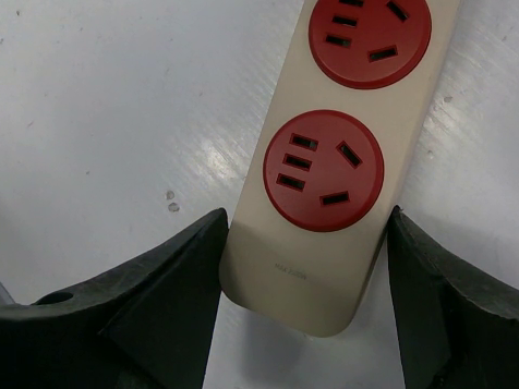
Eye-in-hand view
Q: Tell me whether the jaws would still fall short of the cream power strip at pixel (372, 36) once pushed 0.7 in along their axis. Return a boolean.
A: True
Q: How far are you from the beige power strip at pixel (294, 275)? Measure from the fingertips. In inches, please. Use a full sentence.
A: Distance from the claw tips to the beige power strip at pixel (294, 275) is estimated at 1.0 in.
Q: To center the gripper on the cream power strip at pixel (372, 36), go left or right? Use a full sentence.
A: Compared with the jaws, the cream power strip at pixel (372, 36) is off to the right.
